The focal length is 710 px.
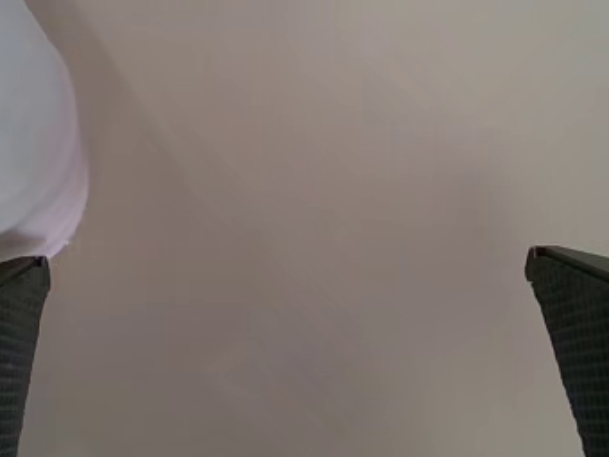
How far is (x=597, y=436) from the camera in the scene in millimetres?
88

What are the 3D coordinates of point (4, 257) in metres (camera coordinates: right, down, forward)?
(-0.040, 0.004, 0.092)

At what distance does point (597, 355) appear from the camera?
8.8 centimetres

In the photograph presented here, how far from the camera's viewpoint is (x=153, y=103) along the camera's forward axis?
4.73 inches

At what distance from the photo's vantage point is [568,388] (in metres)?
0.096

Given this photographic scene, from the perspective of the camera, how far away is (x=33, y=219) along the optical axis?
9.4 centimetres

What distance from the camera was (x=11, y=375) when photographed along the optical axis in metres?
0.082

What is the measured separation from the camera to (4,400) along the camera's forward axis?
0.259ft

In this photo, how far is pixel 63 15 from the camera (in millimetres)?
119

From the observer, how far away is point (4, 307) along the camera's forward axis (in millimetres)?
80
